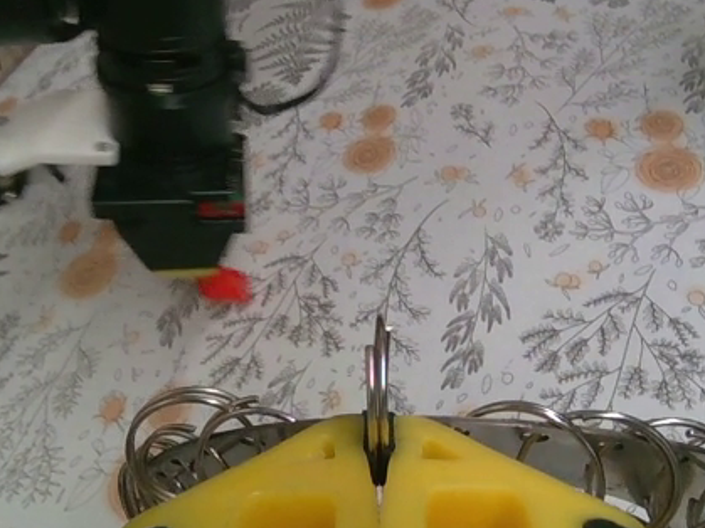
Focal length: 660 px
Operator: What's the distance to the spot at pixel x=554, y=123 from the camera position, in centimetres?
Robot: 45.1 cm
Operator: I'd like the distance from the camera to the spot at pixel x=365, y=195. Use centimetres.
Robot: 45.4 cm
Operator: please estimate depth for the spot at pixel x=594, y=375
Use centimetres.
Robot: 33.7 cm
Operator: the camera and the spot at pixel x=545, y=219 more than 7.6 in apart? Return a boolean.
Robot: true
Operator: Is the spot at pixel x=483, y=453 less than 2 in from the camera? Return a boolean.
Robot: false
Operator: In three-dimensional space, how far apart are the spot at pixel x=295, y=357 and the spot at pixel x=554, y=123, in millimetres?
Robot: 240 mm
